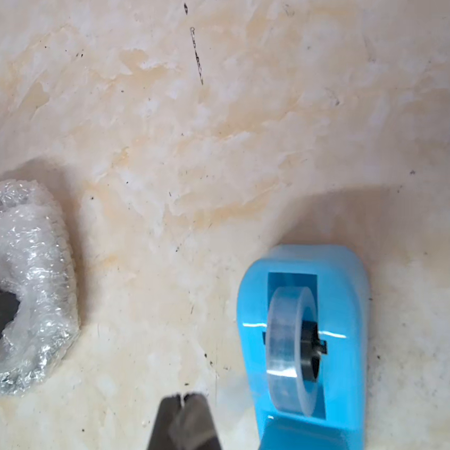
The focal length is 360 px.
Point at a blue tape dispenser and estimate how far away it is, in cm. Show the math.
Pixel: (301, 299)
Edges: (246, 370), (365, 374)
Size in the image = √((365 − 246)² + (374 − 370)²) = 119 px
Physical size ≈ 5.1 cm
Distance from the camera = focal length × physical size / size in the image = 360 × 5.1 / 119 = 15.4 cm
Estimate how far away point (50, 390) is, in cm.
28.8
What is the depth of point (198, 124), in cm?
24.7
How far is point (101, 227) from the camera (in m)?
0.28
